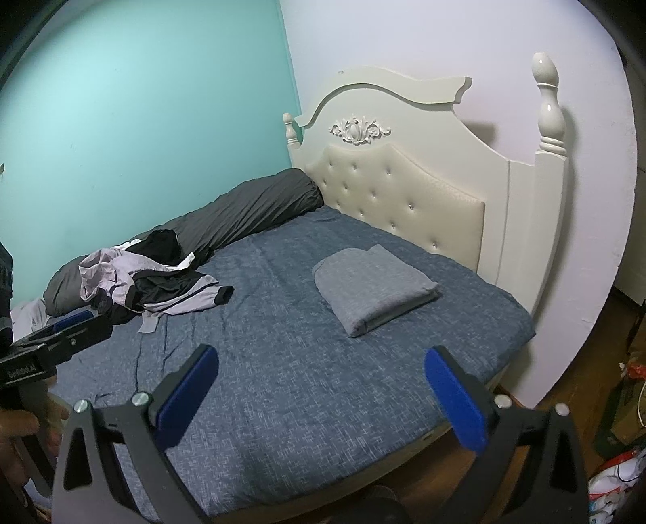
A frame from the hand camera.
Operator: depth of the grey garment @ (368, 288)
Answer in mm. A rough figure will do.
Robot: I'd estimate 552 mm.
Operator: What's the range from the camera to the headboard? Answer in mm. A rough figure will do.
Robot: Approximately 676 mm.
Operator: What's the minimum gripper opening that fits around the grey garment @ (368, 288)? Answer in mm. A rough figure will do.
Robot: 219 mm, roughly.
